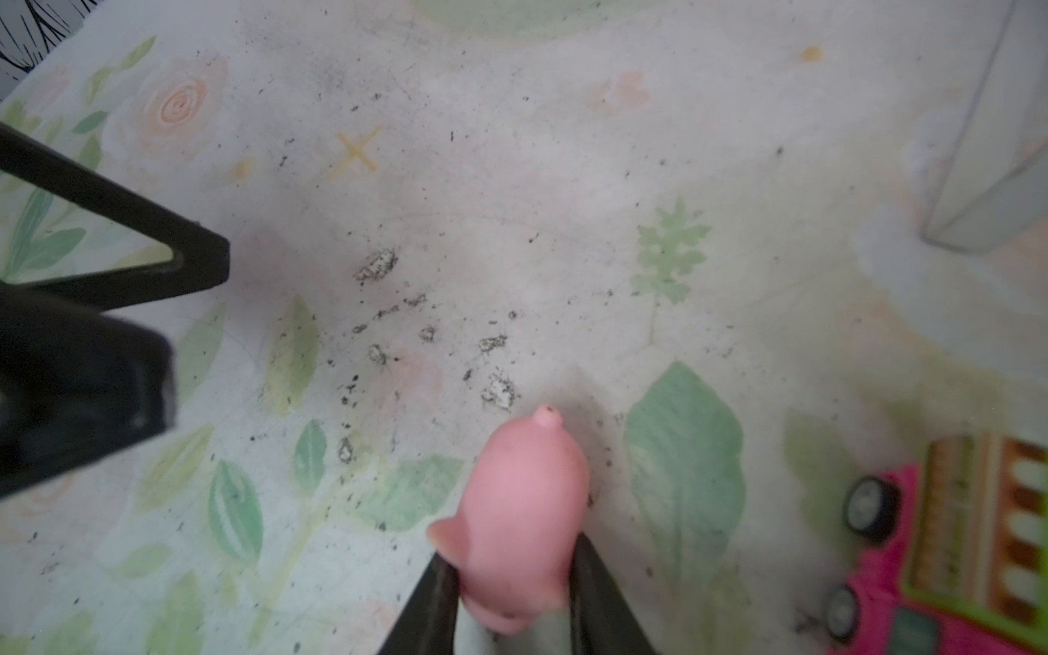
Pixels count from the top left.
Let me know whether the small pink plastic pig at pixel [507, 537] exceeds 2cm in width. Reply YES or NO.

YES

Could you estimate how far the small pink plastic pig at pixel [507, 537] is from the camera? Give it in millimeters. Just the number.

79

